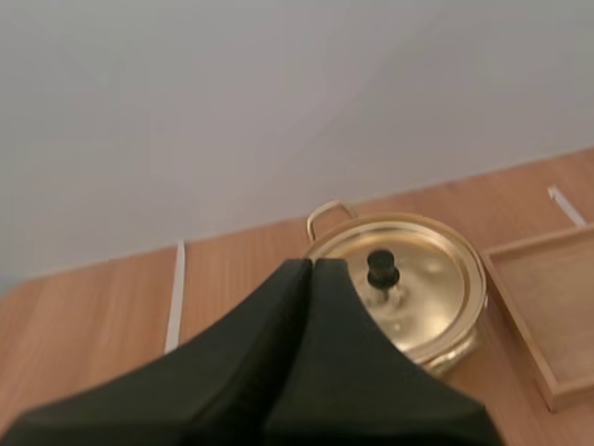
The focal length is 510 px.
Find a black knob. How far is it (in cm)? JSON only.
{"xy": [384, 275], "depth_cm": 42.0}
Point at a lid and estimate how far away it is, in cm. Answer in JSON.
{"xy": [416, 272], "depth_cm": 44.0}
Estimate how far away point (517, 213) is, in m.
0.587
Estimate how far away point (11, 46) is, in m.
0.455
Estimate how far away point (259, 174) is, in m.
0.589
